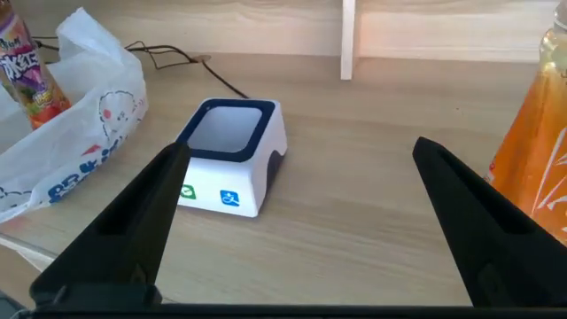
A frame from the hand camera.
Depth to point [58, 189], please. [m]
Approx. 0.278 m.
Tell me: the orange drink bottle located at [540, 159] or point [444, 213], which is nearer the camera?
Point [444, 213].
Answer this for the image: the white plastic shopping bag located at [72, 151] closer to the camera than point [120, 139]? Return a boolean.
True
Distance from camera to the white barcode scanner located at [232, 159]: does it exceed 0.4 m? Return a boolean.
False
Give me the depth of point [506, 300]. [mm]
Approx. 72 mm.
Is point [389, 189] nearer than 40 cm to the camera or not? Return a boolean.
True
